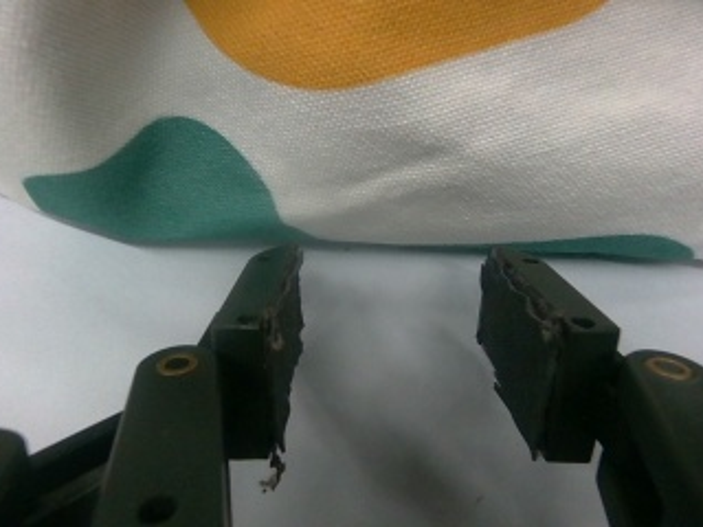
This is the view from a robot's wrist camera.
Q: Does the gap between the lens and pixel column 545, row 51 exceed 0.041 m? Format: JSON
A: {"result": true}
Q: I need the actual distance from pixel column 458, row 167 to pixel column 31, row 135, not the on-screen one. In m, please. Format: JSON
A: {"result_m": 0.083}
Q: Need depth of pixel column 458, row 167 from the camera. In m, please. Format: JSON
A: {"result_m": 0.095}
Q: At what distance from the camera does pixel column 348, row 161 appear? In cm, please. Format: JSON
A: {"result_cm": 9.6}
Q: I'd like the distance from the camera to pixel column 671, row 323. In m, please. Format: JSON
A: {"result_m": 0.120}
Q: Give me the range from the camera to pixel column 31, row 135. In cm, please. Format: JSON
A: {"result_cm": 9.0}
